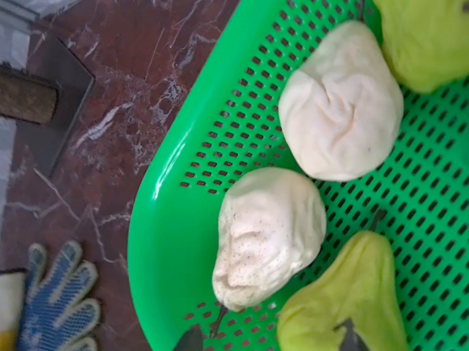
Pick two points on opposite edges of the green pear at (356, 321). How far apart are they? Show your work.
True size ≈ 6.5 cm
Opposite edges: (277, 335), (400, 314)
Size in pixels = sqrt((400 - 277)^2 + (335 - 314)^2) = 125 px
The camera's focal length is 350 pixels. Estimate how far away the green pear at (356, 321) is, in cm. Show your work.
Depth = focal length * true size / size in pixels = 350 * 6.5 / 125 = 18.2 cm
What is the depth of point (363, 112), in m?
0.189
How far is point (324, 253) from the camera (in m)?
0.252
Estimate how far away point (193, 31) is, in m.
0.367
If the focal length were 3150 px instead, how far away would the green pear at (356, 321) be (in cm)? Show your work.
Depth = focal length * true size / size in pixels = 3150 * 6.5 / 125 = 163.8 cm
